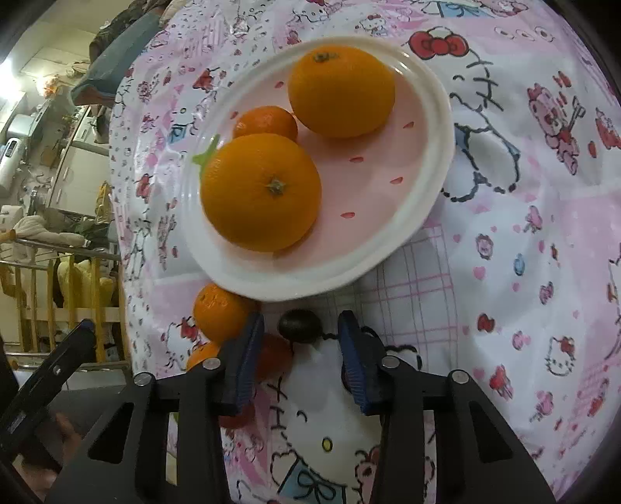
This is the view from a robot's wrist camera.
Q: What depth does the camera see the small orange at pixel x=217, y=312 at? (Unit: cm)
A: 13.2 cm
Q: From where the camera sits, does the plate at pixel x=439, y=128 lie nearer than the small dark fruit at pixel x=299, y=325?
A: Yes
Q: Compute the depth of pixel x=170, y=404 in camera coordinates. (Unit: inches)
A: 2.5 in
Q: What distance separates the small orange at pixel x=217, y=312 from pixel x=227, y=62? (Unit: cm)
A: 27.9 cm
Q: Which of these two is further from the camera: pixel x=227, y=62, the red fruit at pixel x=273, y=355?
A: Pixel x=227, y=62
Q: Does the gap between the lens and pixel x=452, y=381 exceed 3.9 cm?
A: Yes
